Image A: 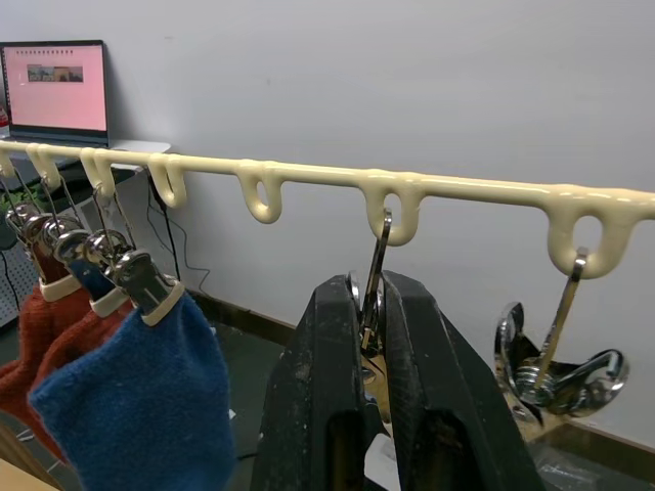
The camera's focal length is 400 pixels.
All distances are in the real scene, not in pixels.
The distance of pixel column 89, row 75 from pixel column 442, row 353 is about 114.4cm.
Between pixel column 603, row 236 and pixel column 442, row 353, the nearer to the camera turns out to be pixel column 442, row 353.
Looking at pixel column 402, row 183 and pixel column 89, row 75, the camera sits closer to pixel column 402, row 183.
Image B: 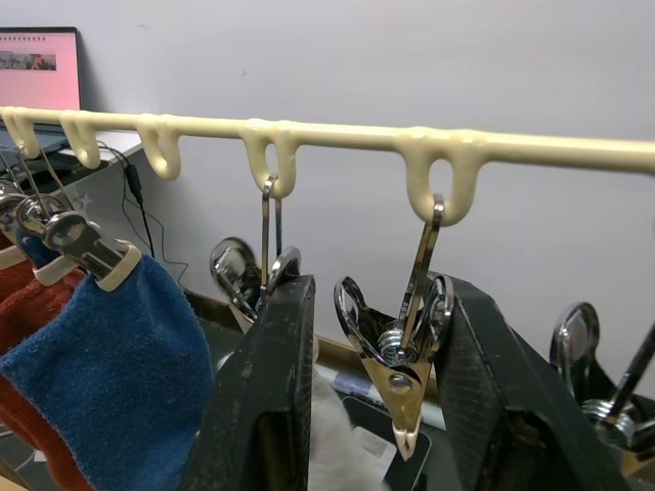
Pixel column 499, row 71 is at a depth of 60.9cm.
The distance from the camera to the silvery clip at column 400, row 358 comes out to 9.2cm.
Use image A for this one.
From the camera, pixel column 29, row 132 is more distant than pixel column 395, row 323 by 95.9cm.
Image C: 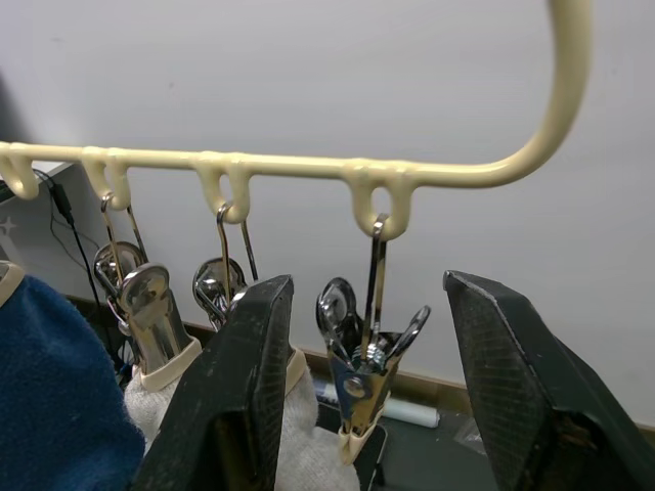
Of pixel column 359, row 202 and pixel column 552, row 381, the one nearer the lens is pixel column 552, row 381.
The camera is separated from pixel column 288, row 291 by 9.7cm.
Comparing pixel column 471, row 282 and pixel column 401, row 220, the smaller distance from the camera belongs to pixel column 471, row 282.
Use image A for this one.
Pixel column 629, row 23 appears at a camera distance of 52.4cm.
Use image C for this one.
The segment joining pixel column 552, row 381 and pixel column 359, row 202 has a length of 8.0cm.
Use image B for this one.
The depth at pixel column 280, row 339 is 7.1cm.
